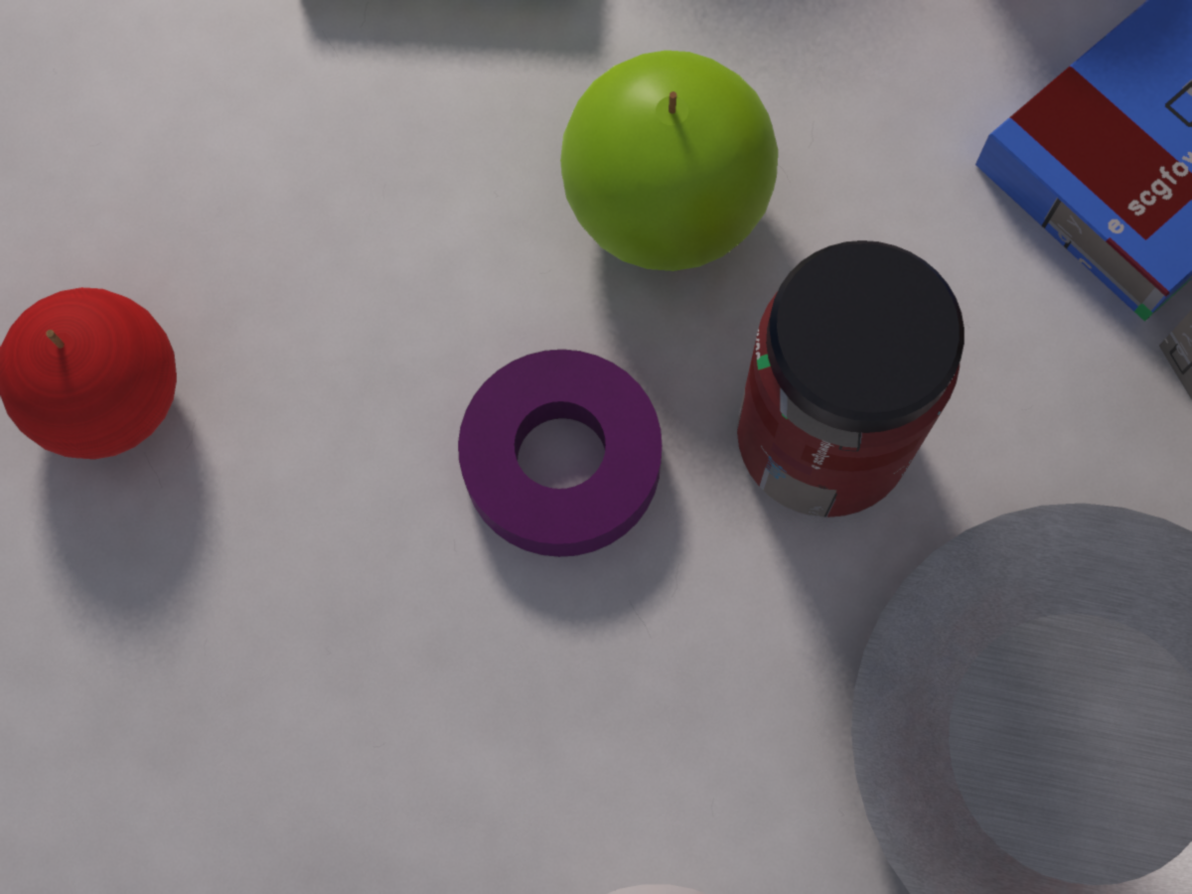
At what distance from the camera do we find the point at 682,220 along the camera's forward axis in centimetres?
52.0

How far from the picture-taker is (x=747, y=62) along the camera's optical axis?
60.1cm

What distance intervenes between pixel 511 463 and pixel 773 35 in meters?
0.208

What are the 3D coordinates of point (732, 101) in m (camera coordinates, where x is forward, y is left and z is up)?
(0.521, -0.046, 0.117)

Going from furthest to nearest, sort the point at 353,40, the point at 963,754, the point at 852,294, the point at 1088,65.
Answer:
the point at 353,40, the point at 1088,65, the point at 963,754, the point at 852,294

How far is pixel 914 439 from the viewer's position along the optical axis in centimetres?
47.1

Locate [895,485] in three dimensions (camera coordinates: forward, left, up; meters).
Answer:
(0.537, -0.105, -0.013)

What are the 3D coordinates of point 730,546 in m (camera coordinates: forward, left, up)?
(0.542, -0.048, -0.035)

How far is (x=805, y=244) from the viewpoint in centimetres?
57.7

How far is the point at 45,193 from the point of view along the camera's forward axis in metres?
0.589

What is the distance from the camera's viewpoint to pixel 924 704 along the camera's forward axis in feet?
1.691

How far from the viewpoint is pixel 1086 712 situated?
1.702 feet

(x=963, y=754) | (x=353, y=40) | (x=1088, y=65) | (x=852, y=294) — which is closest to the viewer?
(x=852, y=294)

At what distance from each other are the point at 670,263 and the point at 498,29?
13.8cm

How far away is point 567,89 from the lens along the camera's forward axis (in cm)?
59.9

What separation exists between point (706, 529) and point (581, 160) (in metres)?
0.137

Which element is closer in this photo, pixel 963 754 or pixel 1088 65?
pixel 963 754

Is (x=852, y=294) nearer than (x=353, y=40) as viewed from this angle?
Yes

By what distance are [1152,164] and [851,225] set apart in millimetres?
110

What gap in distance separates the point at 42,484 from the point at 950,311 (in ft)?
1.067

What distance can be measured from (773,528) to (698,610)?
0.040 m

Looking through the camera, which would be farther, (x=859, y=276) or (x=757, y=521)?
(x=757, y=521)

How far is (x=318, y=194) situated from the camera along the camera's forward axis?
0.587 m
